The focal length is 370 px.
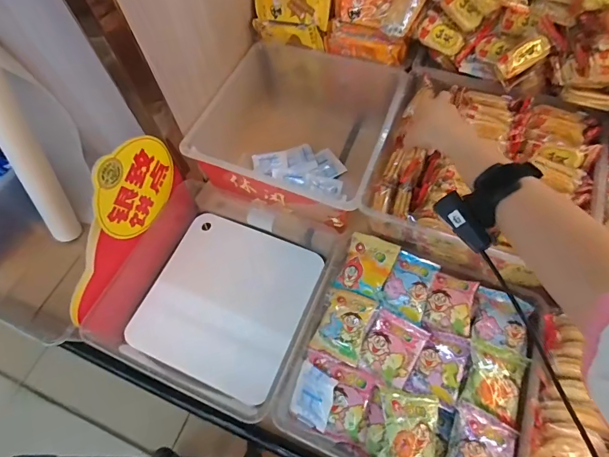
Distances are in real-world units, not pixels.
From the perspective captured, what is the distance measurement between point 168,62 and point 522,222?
497mm

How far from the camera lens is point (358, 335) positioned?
1.732 feet

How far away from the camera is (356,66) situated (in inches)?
27.32

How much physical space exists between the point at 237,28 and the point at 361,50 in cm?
22.5

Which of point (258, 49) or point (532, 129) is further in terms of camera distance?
point (258, 49)

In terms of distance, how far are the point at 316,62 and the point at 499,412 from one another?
2.100ft

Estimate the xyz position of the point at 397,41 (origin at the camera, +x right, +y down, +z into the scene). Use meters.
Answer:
(0.150, -0.303, 0.607)

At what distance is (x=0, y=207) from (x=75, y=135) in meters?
0.222

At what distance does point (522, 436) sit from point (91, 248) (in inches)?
24.02

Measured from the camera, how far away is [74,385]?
1.410m

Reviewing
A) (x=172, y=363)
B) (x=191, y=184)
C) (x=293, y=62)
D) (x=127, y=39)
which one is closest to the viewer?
(x=127, y=39)

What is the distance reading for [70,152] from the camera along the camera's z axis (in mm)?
683

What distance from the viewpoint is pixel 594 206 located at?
1.645 feet

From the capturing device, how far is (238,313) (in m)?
0.600

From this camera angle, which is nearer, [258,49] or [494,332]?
[494,332]

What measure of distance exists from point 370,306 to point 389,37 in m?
0.424

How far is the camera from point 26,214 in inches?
30.26

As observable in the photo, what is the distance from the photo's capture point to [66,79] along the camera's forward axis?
0.556m

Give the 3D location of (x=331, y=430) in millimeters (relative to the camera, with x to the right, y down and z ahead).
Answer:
(34, 261, 484)

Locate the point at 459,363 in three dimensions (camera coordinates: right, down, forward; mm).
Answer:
(208, 181, 505)

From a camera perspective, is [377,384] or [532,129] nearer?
[377,384]

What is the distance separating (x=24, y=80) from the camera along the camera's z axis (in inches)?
21.90

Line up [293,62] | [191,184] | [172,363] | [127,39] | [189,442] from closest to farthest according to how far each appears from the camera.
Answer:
[127,39], [172,363], [191,184], [293,62], [189,442]
